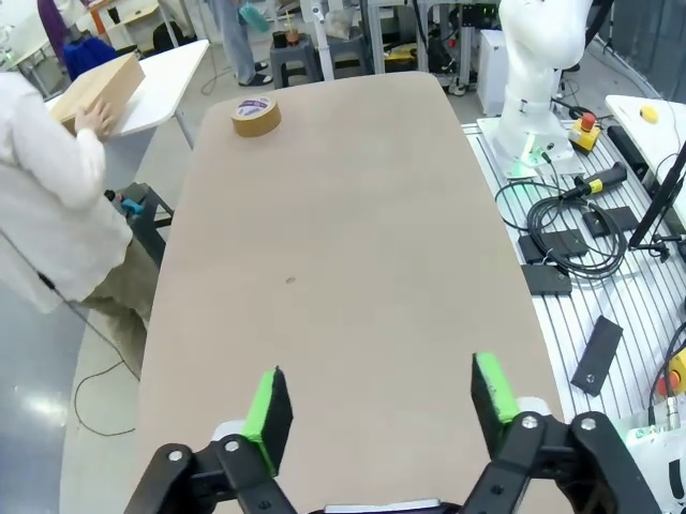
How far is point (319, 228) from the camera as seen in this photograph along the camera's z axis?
643 mm

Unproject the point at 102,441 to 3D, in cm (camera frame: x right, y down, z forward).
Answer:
(-101.9, 76.5, 130.6)

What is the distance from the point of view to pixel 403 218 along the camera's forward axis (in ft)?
2.08

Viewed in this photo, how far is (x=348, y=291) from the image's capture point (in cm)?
56.9

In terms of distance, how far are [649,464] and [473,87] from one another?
103.13 inches

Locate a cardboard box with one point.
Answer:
[98,88]

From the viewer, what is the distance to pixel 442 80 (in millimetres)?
2448

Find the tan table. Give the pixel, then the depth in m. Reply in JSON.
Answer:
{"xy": [343, 269], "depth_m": 0.591}

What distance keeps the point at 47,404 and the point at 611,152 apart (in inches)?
96.97

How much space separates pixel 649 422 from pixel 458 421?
377 millimetres

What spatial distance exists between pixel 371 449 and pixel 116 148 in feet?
9.52

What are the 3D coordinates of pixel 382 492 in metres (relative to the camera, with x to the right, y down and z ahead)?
(0.048, 0.276, 0.408)

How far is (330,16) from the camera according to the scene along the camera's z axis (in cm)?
205.4

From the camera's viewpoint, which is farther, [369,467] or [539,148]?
[539,148]

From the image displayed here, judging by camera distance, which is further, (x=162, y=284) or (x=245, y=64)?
(x=245, y=64)

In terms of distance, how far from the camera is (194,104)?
2628 millimetres

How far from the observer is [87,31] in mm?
2999

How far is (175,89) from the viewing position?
106.2cm

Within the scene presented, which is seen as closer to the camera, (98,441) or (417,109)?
(417,109)
